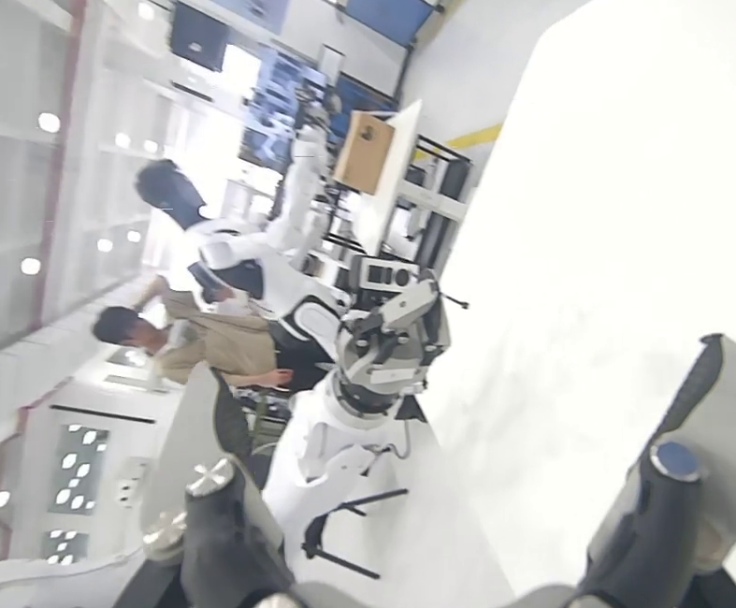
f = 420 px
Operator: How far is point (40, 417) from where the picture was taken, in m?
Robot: 4.701 metres
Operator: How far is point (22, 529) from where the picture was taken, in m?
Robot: 4.634 metres
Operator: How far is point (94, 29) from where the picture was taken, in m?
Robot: 4.796 metres
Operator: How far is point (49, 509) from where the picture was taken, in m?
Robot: 4.666 metres
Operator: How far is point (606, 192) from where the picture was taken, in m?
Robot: 0.359 metres
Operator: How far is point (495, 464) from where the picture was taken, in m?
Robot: 0.439 metres
